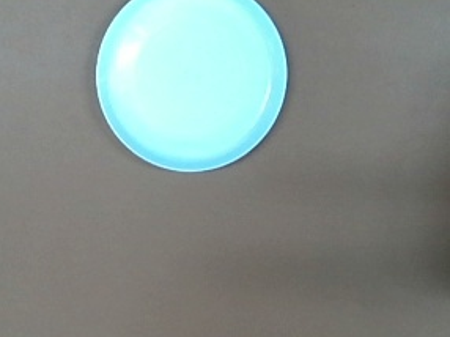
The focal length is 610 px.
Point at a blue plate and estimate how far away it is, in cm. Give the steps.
Position in the image: (191, 70)
Edge pixels: (96, 74), (287, 74)
Size in pixels = 287 - 96 = 191 px
Actual size ≈ 18.7 cm
Depth = focal length * actual size / size in pixels = 610 * 18.7 / 191 = 59.7 cm
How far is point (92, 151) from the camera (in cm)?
62.8
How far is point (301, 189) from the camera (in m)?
0.626
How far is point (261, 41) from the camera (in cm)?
59.3
